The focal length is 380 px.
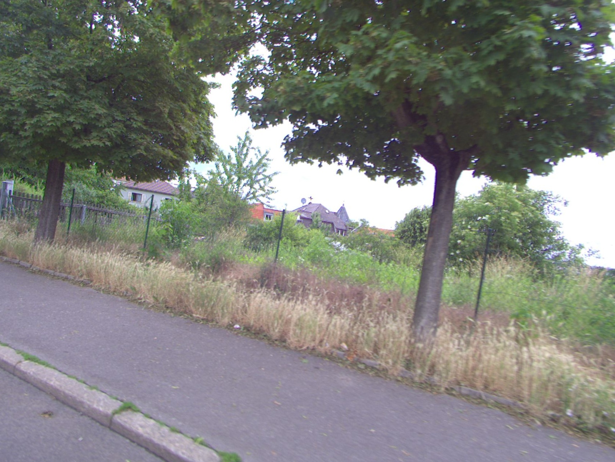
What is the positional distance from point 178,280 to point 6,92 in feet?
12.8

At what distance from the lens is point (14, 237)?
837 centimetres

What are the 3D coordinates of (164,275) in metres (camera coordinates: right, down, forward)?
(-2.30, 0.69, 5.98)

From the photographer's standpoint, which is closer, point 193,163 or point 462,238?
point 193,163

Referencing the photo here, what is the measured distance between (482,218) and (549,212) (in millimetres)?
3237

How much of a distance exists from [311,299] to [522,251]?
44.0 feet

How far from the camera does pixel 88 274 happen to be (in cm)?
668

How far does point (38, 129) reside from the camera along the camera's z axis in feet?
19.1

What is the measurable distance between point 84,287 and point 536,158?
268 inches

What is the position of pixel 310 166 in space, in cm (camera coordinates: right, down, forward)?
(4, -92, 567)

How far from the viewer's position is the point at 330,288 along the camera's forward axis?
5823mm

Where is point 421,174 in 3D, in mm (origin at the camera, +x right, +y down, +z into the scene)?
(1504, -717, 5139)

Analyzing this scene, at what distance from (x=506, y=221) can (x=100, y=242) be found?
12.2 m

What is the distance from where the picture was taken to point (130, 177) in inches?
336

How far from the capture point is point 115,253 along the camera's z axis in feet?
25.7

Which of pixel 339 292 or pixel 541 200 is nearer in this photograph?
pixel 339 292

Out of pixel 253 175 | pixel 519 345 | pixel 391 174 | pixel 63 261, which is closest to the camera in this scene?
pixel 519 345

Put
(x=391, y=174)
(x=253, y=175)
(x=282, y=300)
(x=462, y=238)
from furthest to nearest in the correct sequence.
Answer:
(x=253, y=175), (x=462, y=238), (x=282, y=300), (x=391, y=174)

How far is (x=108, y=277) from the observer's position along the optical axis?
256 inches

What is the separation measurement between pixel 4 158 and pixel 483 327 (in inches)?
342

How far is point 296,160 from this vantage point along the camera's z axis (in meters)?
5.36

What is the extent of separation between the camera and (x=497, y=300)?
6040mm
